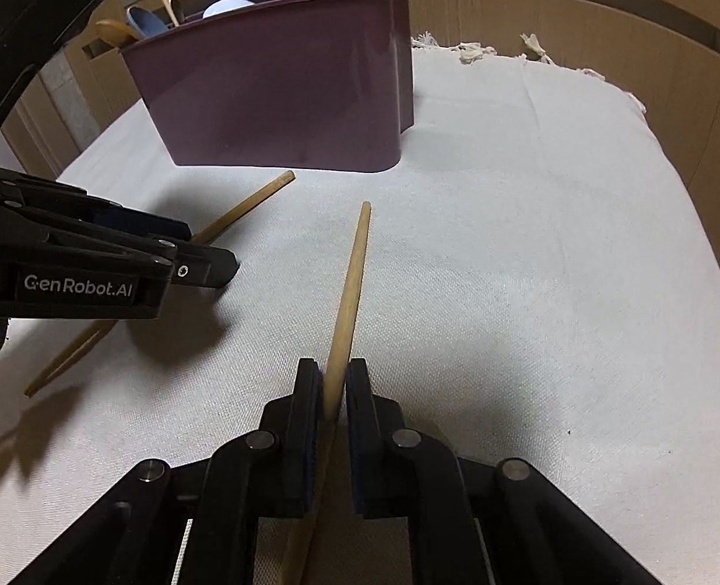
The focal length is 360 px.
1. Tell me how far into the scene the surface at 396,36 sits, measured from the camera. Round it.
15 cm
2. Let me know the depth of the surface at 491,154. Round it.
20 cm
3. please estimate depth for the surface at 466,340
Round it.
13 cm
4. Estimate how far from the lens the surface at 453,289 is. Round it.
15 cm
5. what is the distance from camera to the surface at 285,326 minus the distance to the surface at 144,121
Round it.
-17 cm
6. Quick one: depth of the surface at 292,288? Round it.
16 cm
